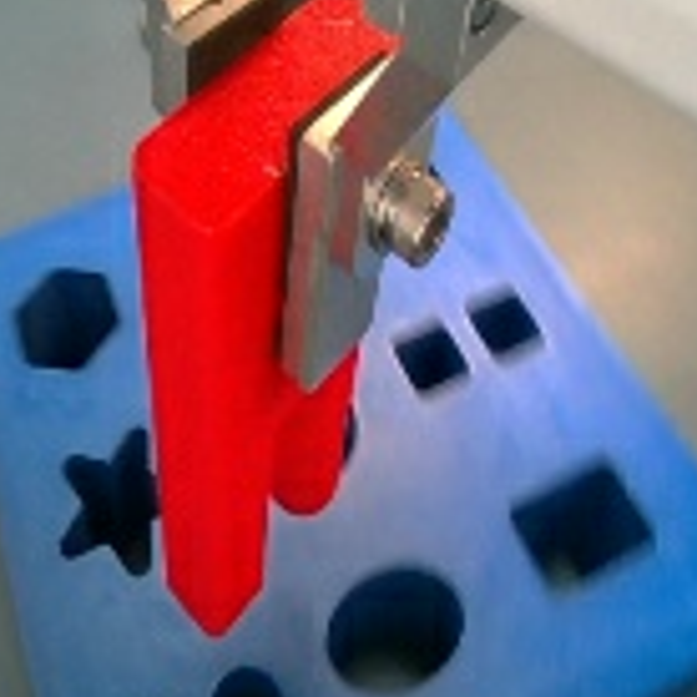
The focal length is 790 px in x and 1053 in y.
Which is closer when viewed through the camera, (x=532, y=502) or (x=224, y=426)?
(x=224, y=426)

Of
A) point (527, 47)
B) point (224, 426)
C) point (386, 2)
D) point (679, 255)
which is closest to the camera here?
point (386, 2)

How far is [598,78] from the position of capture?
1.613ft

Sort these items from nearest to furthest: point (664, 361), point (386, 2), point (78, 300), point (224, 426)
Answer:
point (386, 2) < point (224, 426) < point (78, 300) < point (664, 361)

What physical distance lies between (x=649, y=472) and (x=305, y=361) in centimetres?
19.8

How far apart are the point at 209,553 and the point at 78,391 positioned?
14.5cm

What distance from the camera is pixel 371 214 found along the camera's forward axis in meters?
0.117

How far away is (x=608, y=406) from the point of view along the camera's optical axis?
0.306 metres

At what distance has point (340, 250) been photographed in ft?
0.395

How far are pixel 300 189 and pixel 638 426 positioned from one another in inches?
8.52

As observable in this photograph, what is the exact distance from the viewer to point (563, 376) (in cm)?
31.0

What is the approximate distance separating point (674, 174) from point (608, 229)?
5.3 centimetres

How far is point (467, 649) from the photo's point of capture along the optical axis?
252 mm

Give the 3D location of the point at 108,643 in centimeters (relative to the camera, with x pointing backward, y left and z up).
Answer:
(-23.9, 7.6, -7.0)

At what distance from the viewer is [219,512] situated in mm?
154

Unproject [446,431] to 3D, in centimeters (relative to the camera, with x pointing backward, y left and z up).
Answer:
(-29.3, -3.4, -2.3)

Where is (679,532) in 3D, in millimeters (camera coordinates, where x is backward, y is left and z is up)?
(-281, -109, -47)

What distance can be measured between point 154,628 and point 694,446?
24.4 centimetres

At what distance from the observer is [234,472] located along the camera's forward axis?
0.490 ft

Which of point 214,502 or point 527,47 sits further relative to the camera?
point 527,47

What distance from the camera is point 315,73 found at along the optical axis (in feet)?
0.432

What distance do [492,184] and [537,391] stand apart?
85 mm
